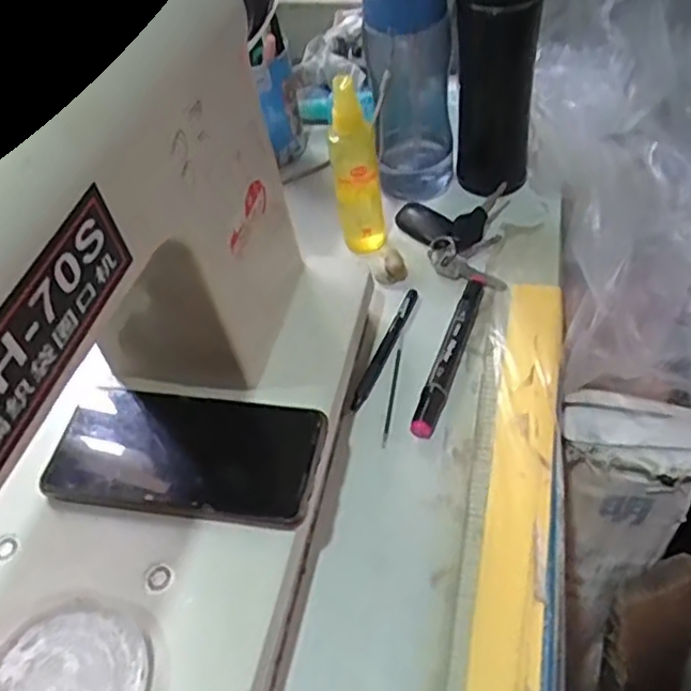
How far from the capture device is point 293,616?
1.439 ft

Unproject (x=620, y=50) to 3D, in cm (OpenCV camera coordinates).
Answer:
(24.0, -25.7, 60.6)

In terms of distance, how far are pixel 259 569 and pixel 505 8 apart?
1.417ft

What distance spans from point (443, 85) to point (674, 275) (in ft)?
0.829

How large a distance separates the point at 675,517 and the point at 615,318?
0.606ft

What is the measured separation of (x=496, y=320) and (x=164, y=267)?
0.893 feet

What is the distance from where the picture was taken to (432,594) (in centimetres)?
43.7

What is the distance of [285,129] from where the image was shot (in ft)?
2.279

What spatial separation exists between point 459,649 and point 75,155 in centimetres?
33.2

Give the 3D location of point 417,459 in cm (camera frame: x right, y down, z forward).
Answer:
(5.0, 7.8, 49.4)

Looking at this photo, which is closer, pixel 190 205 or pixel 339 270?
pixel 190 205

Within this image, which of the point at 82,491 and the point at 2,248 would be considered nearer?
the point at 2,248

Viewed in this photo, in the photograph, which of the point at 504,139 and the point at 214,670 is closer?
the point at 214,670

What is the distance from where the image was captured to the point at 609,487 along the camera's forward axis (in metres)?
0.567

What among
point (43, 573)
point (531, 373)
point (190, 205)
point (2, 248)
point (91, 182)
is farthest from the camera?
point (531, 373)

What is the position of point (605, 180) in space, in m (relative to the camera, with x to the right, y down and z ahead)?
(0.217, -0.138, 0.584)

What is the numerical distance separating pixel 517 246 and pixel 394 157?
0.471 ft

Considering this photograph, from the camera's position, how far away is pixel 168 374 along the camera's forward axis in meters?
0.485

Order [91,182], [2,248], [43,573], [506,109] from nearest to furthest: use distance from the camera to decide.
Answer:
[2,248]
[91,182]
[43,573]
[506,109]

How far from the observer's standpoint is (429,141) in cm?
67.2

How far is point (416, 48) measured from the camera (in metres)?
0.609

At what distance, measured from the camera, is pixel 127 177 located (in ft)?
1.041

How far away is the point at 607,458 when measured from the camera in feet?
1.811
